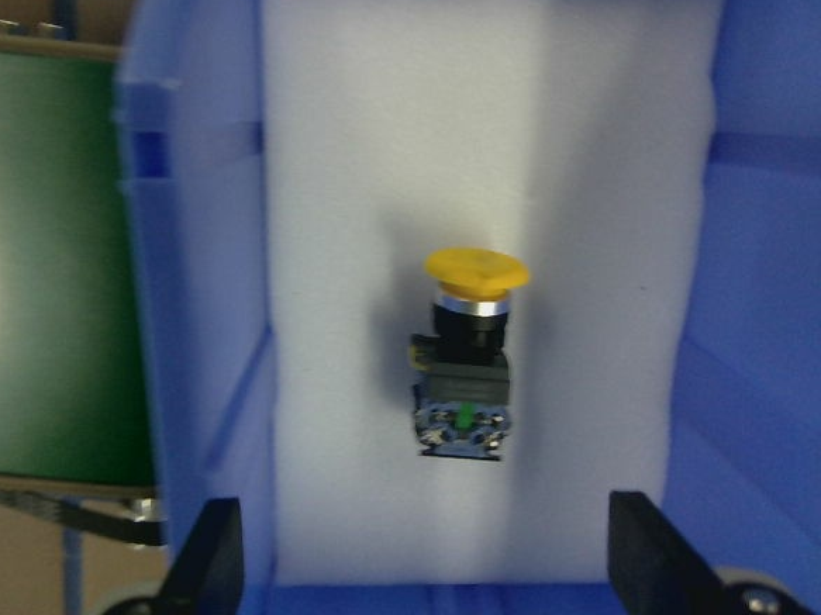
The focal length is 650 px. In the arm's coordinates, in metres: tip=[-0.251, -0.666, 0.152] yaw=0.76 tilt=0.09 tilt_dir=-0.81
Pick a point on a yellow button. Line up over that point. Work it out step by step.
Yellow button: pixel (472, 273)
Spot straight below the gripper: (400, 348)
Gap right in the image ≈ 0.029 m
Gap up in the image ≈ 0.040 m
Image right, in the arm's axes = (cos(yaw), sin(yaw)) = (cos(0.76), sin(0.76)) = (0.725, 0.689)
Image up, in the arm's axes = (-sin(yaw), cos(yaw)) = (-0.689, 0.725)
Move = gap right × image right + gap up × image up = 0.029 × (0.725, 0.689) + 0.040 × (-0.689, 0.725) = (-0.007, 0.049) m
New position = tip + move = (-0.251, -0.666) + (-0.007, 0.049) = (-0.258, -0.617) m
Distance to move = √((-0.007)² + 0.049²) = 0.049 m
Lined up before the move (within 0.02 m)? 0.049 ≥ 0.02, so no
